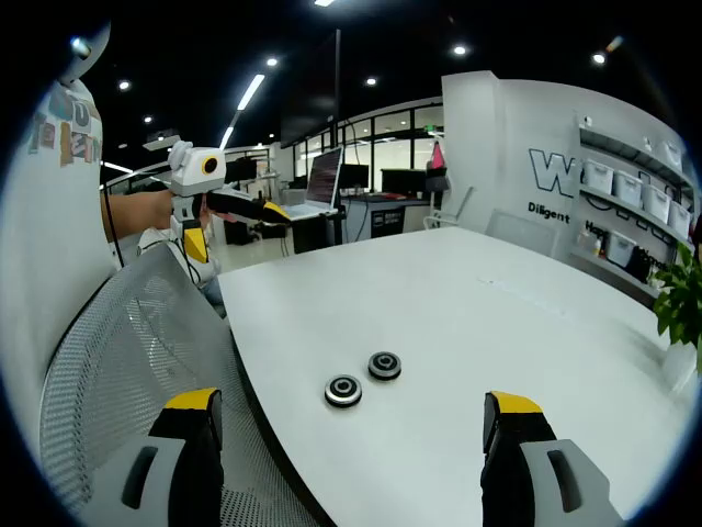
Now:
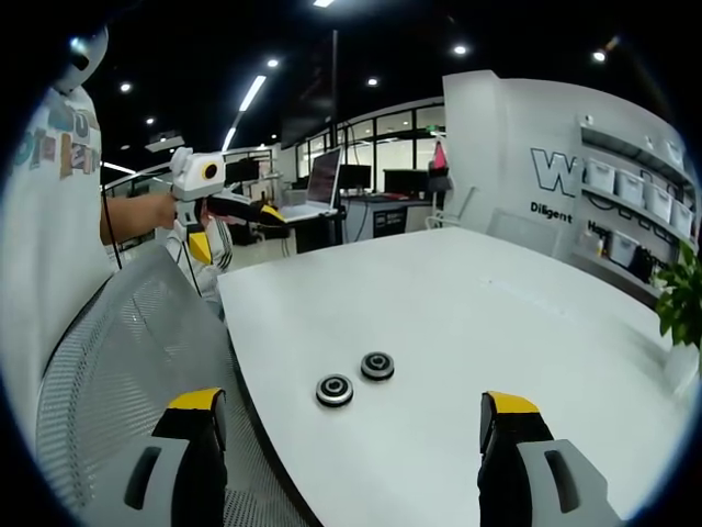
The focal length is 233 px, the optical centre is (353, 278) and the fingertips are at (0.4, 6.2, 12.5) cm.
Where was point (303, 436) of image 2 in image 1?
[312, 437]
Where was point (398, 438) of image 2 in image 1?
[407, 438]
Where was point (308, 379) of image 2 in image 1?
[315, 379]
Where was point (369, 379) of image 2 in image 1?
[376, 379]
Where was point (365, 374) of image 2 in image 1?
[373, 374]
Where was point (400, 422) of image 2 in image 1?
[409, 421]
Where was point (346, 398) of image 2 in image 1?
[355, 398]
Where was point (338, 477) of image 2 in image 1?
[348, 477]
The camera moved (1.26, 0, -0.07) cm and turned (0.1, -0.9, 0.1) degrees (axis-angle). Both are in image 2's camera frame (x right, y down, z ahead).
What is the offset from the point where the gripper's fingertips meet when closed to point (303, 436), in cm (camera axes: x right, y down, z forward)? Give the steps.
Match in image 1: (312, 437)
Lens distortion: too large to triangulate
Depth: about 19.8 cm
Right of the camera: about -5.3 cm
Down from the camera: about 16.4 cm
Offset = (right, down, depth) - fingertips = (-5.3, 16.4, 19.8) - (0.4, 6.2, 12.5) = (-5.7, 10.2, 7.3) cm
If I closed now, would that point be between the fingertips? no
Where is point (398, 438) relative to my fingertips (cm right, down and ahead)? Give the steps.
Match in image 1: (407, 438)
Lens distortion: too large to triangulate
Depth: about 19.6 cm
Right of the camera: about 4.6 cm
Down from the camera: about 16.5 cm
Offset = (right, down, depth) - fingertips = (4.6, 16.5, 19.6) - (0.4, 6.2, 12.5) = (4.2, 10.3, 7.1) cm
If I closed now, would that point be between the fingertips? no
